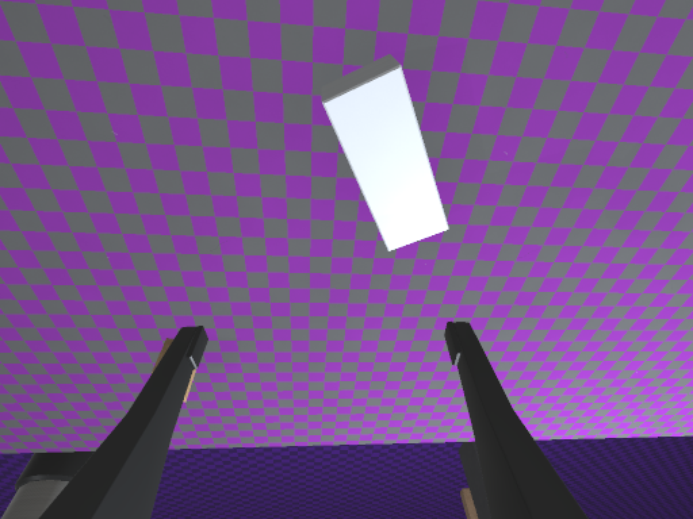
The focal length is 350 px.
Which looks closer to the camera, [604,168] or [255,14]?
[255,14]

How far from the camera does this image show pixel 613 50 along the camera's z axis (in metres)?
0.168

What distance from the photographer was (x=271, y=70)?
0.540ft

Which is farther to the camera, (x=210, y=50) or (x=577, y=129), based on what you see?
(x=577, y=129)

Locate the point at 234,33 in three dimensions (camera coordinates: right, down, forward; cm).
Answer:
(-4.9, -9.9, 15.5)

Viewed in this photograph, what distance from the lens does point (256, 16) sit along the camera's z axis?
0.498 feet

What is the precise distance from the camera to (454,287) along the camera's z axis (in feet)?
0.840

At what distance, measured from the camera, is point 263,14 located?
0.496 ft

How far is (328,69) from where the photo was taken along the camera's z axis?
16.6 centimetres

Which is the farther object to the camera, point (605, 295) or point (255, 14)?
point (605, 295)

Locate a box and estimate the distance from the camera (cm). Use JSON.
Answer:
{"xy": [386, 150], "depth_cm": 16.1}

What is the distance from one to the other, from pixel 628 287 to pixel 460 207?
0.526 ft

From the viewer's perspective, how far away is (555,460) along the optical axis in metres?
2.039

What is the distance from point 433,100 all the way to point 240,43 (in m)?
0.094

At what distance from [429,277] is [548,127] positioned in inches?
4.48

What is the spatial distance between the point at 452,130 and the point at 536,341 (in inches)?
8.15

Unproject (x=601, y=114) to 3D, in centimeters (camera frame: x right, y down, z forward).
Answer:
(13.4, -7.6, 18.6)

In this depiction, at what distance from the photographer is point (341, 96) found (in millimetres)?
146
